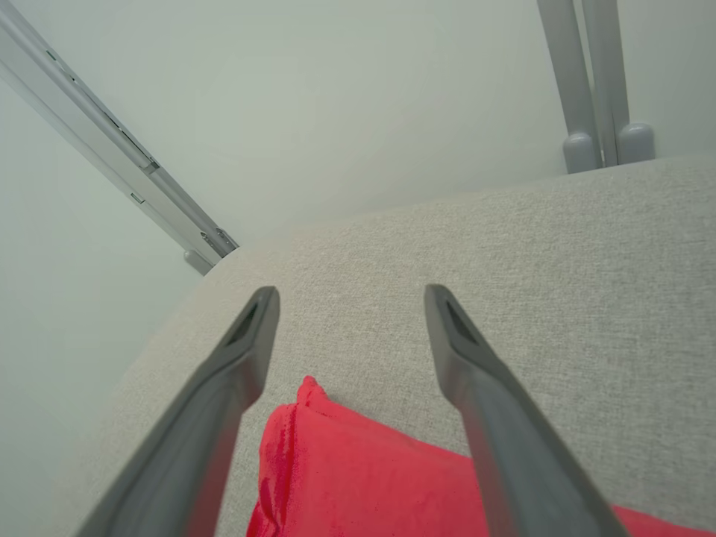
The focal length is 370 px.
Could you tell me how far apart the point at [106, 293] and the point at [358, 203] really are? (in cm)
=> 75.8
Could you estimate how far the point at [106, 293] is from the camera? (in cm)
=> 99.0
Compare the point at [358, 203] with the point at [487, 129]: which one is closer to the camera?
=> point at [487, 129]
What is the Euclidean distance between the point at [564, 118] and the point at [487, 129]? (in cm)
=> 10.7
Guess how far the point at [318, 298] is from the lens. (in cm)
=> 34.6
